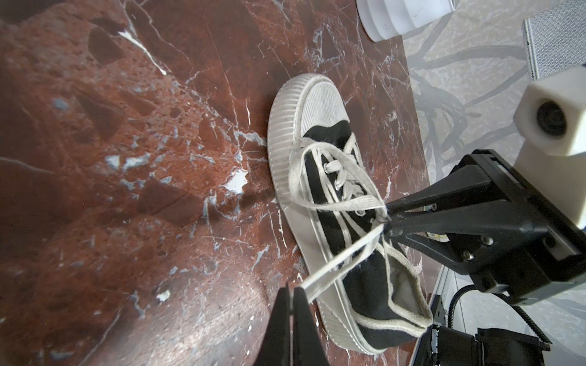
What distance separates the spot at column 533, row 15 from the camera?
Approximately 43.4 cm.
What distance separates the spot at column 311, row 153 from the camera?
Approximately 16.0 cm.
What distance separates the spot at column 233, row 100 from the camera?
Approximately 16.1 cm.
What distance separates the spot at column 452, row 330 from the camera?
Approximately 38.3 cm.
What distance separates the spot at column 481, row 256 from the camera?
Approximately 15.3 cm.
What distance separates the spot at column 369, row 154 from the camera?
Approximately 31.8 cm.
